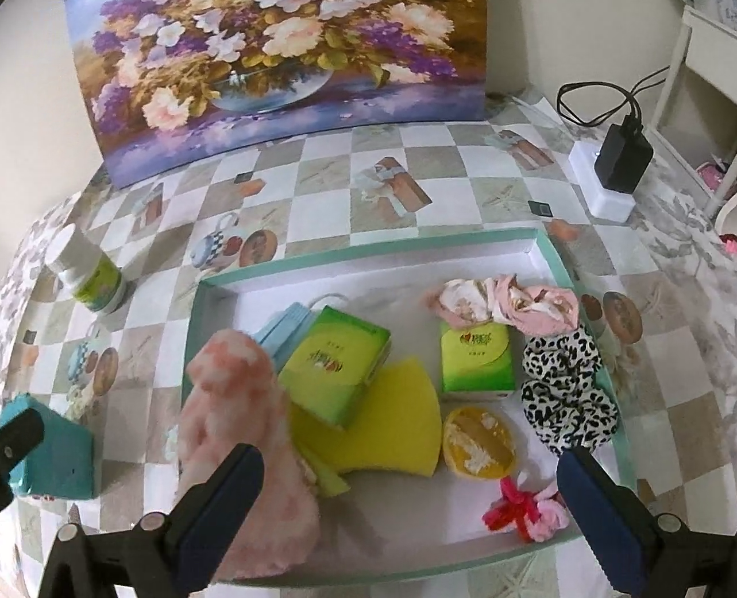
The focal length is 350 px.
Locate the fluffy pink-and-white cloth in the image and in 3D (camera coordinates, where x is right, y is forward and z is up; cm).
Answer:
(240, 414), at (-6.3, 15.6, -5.4)

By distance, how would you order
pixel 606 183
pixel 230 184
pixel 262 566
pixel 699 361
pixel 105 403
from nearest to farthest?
pixel 262 566 → pixel 699 361 → pixel 105 403 → pixel 606 183 → pixel 230 184

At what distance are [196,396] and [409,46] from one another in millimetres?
440

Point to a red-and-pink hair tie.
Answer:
[524,506]

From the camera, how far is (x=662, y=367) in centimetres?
21.5

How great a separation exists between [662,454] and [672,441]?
17 millimetres

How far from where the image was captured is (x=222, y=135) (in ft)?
1.435

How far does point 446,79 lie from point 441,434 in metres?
0.425

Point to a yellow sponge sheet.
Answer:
(395, 427)

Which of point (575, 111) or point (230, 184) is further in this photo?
point (575, 111)

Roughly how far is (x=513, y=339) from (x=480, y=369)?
1.81 inches

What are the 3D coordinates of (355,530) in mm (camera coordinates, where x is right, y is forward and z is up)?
(-11, 186, -143)

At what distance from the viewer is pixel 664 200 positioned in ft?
1.073

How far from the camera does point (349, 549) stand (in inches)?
7.06

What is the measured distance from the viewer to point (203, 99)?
15.64 inches

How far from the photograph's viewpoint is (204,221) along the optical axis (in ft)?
1.212

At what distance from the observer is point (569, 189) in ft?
1.104

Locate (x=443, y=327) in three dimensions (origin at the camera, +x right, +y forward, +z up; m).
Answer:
(0.050, 0.231, -0.019)

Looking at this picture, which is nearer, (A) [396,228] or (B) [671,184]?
(A) [396,228]

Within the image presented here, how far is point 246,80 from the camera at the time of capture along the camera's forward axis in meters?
0.386

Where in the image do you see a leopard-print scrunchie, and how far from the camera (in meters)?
[564,391], 0.191 meters

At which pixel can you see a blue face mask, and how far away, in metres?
(285, 323), 0.223 metres

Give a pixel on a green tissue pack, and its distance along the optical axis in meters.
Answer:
[335, 365], 0.192 meters
